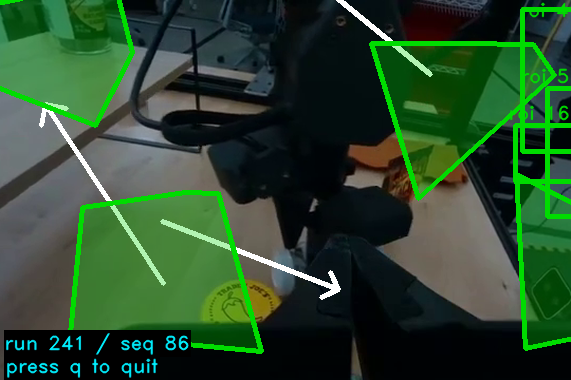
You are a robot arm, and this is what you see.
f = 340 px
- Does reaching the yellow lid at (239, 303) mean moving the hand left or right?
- left
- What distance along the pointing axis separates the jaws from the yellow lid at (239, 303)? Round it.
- roughly 7 cm
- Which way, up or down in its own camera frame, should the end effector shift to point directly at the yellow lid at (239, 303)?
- down
